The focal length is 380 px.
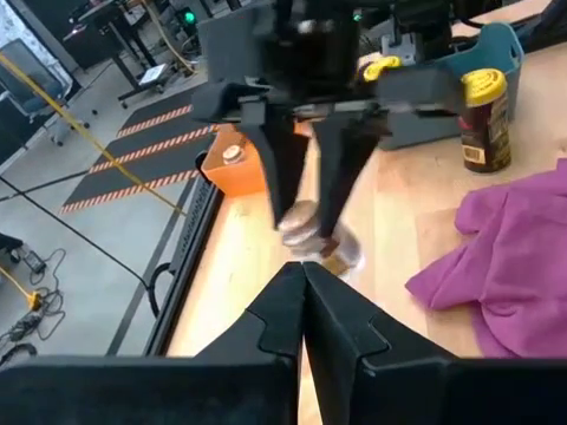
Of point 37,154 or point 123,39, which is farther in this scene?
point 37,154

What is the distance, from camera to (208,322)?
1.528 ft

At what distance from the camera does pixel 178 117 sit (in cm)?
344.8

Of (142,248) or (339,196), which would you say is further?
(142,248)

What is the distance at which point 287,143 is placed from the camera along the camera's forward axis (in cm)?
27.3

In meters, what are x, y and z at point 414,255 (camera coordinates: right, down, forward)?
(0.139, 0.046, 0.414)

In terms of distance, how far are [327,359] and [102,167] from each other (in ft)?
12.26

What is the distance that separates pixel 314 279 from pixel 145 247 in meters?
2.26

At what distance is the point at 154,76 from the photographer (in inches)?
168.86

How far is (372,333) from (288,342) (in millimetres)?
15

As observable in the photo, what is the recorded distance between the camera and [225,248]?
55.2cm

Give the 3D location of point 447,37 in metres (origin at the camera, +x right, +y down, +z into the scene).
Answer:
(0.246, -0.264, 0.585)

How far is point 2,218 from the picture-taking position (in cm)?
357.6

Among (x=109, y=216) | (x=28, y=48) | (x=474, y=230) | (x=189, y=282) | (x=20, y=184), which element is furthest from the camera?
(x=28, y=48)

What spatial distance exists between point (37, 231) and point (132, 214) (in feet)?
3.69

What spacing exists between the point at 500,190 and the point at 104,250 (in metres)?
2.23

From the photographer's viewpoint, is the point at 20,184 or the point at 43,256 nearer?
the point at 43,256

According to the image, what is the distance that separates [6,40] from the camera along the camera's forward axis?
4.55 m

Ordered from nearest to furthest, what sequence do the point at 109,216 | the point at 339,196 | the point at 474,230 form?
the point at 339,196
the point at 474,230
the point at 109,216

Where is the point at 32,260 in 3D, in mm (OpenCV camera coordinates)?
(-1823, 347, 2681)

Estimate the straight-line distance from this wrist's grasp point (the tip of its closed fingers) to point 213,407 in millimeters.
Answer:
76

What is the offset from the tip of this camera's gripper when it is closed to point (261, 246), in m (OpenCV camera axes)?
(-0.036, 0.026, 0.415)

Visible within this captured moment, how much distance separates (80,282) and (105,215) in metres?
0.62

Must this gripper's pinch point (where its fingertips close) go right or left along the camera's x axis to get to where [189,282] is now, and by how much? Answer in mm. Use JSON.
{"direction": "left", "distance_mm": 137}

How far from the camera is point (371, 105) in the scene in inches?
8.54

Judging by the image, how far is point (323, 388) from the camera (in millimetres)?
85

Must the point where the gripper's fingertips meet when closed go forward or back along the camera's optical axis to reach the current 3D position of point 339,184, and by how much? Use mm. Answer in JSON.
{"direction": "forward", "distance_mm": 131}
